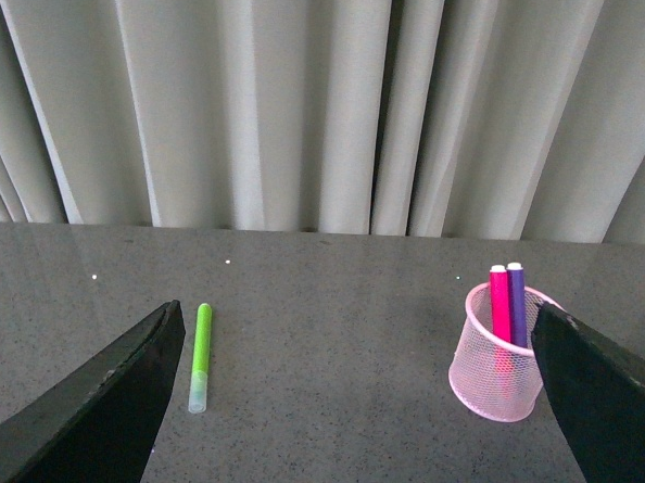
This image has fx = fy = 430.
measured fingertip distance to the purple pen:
32 cm
